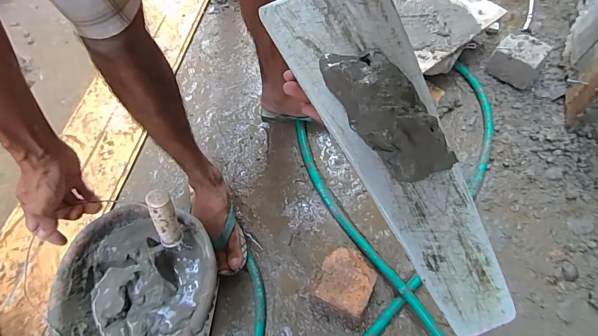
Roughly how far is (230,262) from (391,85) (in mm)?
506

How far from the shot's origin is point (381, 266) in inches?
26.08

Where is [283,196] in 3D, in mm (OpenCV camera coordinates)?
(-35, 63, 751)

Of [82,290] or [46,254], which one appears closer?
[82,290]

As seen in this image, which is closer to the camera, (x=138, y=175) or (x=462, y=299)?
(x=462, y=299)

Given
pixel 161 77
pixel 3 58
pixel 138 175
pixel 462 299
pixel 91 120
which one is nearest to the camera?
pixel 462 299

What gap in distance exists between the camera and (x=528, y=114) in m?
0.840

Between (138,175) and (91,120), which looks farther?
(91,120)

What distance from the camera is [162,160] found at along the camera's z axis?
2.678ft

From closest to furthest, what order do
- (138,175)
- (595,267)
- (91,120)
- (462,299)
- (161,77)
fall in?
(462,299) < (161,77) < (595,267) < (138,175) < (91,120)

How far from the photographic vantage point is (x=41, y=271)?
693 millimetres

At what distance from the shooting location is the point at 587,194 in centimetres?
72.2

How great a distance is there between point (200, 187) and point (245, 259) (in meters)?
0.166

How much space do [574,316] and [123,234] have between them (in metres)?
0.817

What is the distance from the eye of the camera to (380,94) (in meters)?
0.240

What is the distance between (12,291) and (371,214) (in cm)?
73.5

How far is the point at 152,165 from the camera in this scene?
809 mm

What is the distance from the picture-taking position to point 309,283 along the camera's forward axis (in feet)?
2.201

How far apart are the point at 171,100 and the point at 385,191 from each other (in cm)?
41.5

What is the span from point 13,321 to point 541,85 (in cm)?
129.0

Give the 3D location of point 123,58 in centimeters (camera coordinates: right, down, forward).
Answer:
(-22.9, -14.3, 44.8)

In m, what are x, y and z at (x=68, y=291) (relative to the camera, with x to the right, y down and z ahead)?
(-0.363, 0.195, 0.540)

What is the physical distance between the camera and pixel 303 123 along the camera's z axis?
0.840 meters
